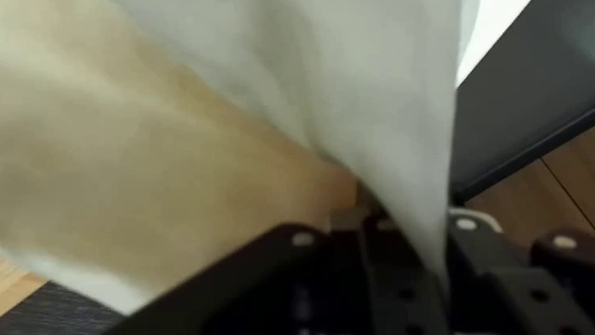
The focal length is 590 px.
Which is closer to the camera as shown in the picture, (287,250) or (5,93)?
(287,250)

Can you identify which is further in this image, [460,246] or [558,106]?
[558,106]

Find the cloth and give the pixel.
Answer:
(370, 49)

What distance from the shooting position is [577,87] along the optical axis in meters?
2.016

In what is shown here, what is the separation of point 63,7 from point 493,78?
70.13 inches

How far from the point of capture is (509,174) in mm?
2220

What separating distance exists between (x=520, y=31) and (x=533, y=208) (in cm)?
71.7

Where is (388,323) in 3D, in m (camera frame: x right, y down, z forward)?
(0.014, 0.023, 0.090)

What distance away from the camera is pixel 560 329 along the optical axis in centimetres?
9.0

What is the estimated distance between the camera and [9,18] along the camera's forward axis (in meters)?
0.197

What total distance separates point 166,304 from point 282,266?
22mm

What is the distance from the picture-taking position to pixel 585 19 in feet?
5.754

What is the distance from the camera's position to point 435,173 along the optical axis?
13.4 cm

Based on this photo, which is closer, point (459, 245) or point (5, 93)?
point (459, 245)

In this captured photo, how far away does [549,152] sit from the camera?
2175 mm

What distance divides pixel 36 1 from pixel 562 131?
2.260 m

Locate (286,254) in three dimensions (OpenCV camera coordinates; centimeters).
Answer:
(-0.2, 1.7, 11.3)

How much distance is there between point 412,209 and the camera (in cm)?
13.6
